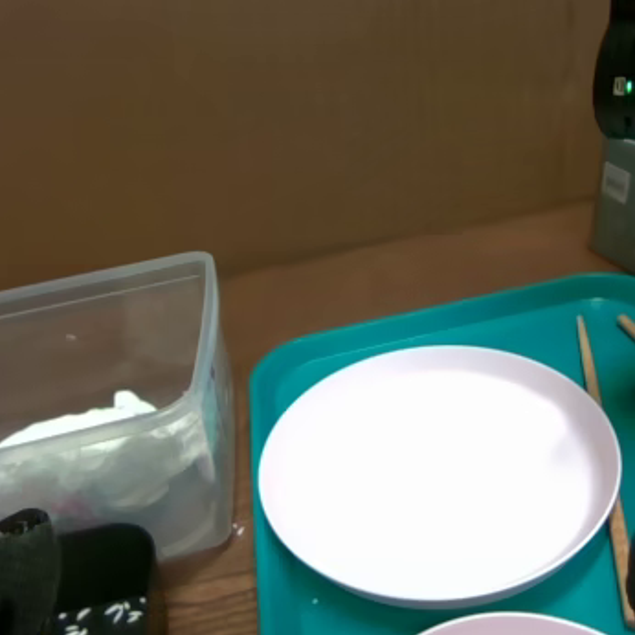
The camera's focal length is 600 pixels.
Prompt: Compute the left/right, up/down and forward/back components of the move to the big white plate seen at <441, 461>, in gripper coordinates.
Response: 53 mm right, 138 mm down and 196 mm forward

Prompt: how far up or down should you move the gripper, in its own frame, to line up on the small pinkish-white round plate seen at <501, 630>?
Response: 106 mm down

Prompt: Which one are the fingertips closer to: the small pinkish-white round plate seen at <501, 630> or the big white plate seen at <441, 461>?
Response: the small pinkish-white round plate

